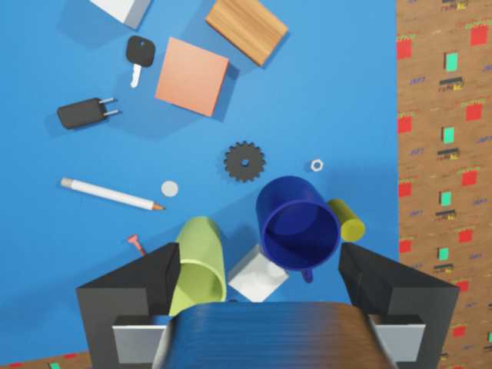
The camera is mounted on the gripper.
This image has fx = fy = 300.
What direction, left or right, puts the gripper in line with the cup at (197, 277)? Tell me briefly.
Left for the cup at (197, 277).
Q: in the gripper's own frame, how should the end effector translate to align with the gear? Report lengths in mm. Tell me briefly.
3 millimetres to the left and 7 millimetres up.
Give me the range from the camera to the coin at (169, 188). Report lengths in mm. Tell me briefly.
Its depth is about 361 millimetres.
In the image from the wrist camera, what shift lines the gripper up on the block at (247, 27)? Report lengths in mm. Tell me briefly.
Approximately 4 millimetres to the left and 135 millimetres up.
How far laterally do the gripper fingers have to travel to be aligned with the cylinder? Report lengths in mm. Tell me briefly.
Maybe 100 millimetres to the right.
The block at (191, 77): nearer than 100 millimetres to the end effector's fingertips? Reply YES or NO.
NO
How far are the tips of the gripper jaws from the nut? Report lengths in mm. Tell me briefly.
Around 217 millimetres, I'd say.
